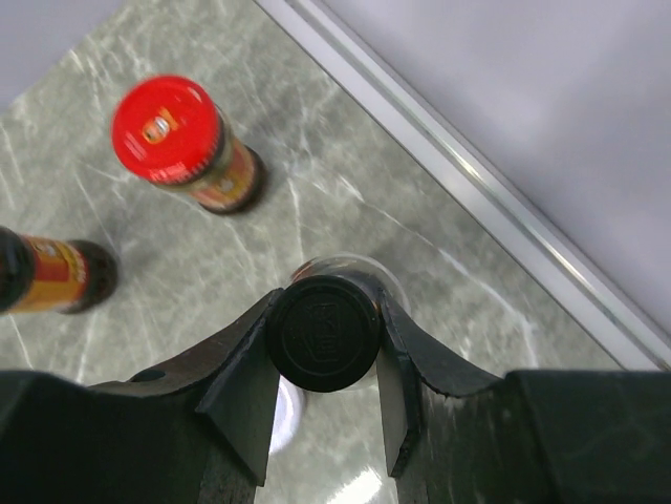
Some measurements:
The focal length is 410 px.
To fit around the jar seen at (173, 139), the fingers should spread 60 millimetres.
The distance between the camera and the jar seen at (173, 139) comes out to 241 millimetres.
